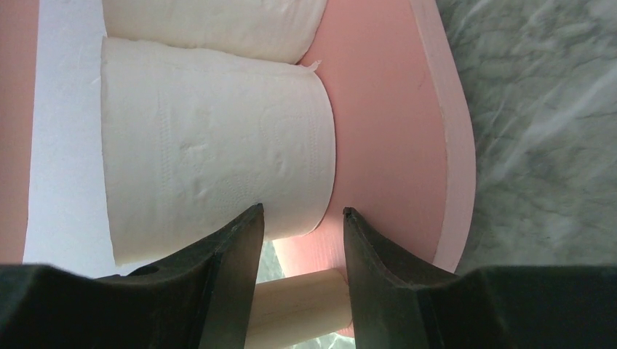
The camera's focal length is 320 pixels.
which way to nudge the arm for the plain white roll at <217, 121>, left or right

It's left for the plain white roll at <217, 121>.

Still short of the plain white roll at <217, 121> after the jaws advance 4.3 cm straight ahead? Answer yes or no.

No.

